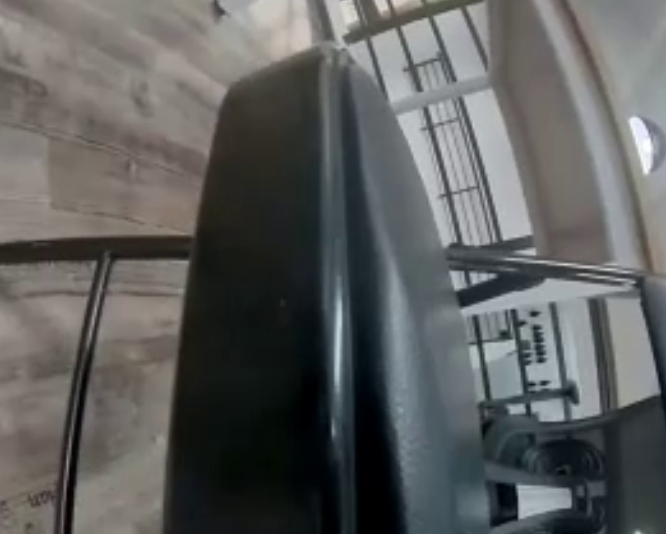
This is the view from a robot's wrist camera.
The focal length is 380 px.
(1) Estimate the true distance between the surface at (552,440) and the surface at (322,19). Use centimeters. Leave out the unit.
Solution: 235.2
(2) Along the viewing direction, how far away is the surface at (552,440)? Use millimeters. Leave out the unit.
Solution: 997
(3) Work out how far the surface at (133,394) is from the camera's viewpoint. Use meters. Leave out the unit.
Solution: 0.453
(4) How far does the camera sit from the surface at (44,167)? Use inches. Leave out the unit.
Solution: 16.9
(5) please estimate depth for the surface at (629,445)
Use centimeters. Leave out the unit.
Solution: 85.7
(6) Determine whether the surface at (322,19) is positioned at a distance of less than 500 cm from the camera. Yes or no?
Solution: Yes
